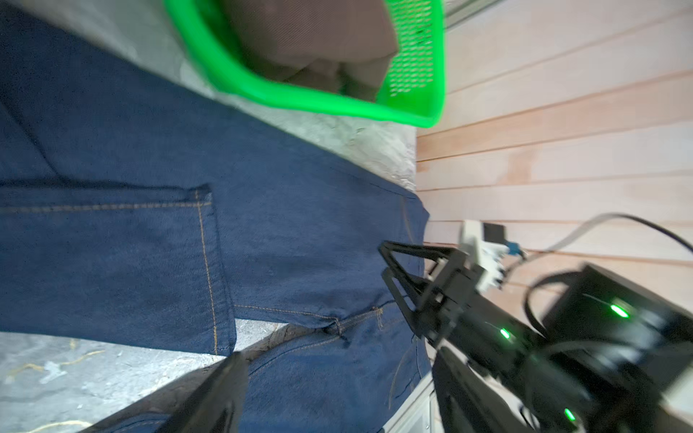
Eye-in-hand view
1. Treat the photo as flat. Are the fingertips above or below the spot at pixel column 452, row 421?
above
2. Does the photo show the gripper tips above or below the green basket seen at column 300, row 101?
below
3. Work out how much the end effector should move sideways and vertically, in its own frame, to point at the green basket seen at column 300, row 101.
29 millimeters left, 82 millimeters up
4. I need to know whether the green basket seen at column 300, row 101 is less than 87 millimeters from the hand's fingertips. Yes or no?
no
